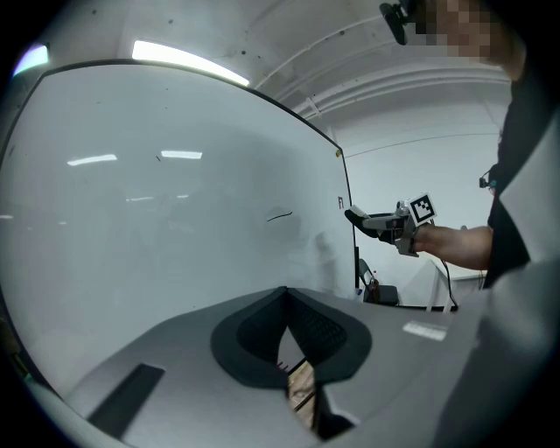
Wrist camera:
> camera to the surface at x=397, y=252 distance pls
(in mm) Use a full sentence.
The camera sees the surface at x=397, y=252 at a depth of 1266 millimeters.
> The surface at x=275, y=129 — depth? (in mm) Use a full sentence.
Relative to the camera, the surface at x=275, y=129 sits at a depth of 337 millimeters.
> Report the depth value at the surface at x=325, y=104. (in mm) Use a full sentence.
From where the picture was taken, the surface at x=325, y=104 is about 1327 millimeters away.
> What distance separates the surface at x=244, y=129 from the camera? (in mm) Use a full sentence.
The distance from the camera to the surface at x=244, y=129 is 271 millimeters.
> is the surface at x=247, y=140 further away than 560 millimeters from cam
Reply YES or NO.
NO
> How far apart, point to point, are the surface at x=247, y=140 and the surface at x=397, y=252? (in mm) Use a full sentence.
Between the surface at x=247, y=140 and the surface at x=397, y=252, the distance is 1862 millimeters.
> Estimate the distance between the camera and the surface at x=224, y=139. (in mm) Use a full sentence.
From the lens, the surface at x=224, y=139 is about 237 millimeters away.
